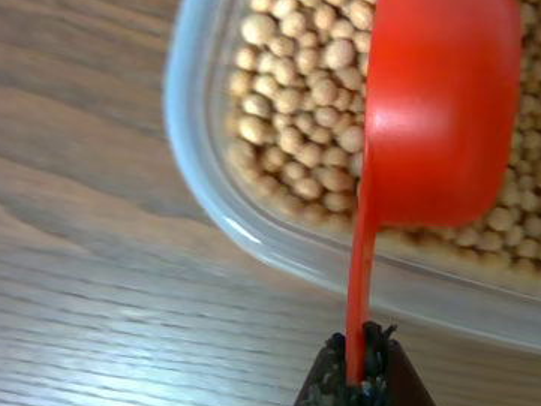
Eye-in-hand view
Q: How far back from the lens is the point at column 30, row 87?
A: 18.9 centimetres
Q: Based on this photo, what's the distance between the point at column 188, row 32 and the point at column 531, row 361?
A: 17.0 centimetres
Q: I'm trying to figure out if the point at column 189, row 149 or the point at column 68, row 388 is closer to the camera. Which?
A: the point at column 189, row 149
